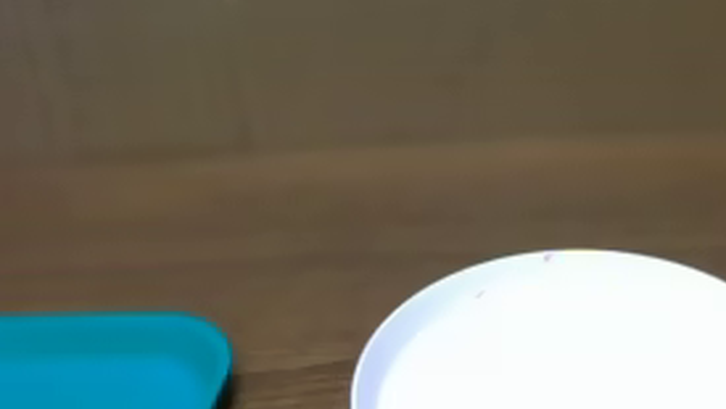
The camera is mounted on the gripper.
Input: If you stretched a string from point (698, 312) straight to point (307, 96), how long would it be? Answer in mm. Roughly is fine.
Output: Straight line: 350 mm.
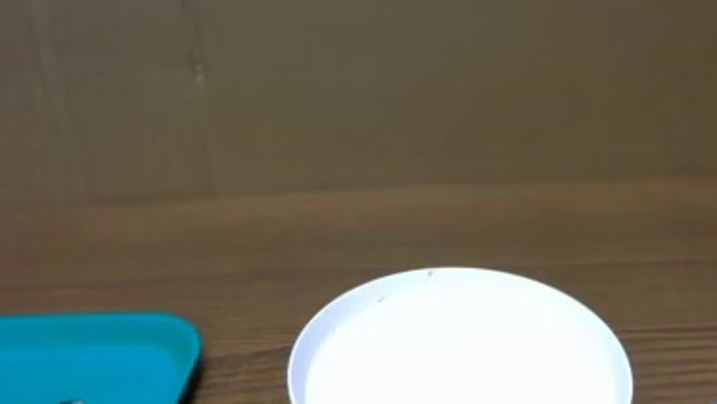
Input: If you stretched a string from point (309, 276) straight to point (530, 12), how long would it be? Answer in mm. Roughly is fine.
Output: Straight line: 312 mm.
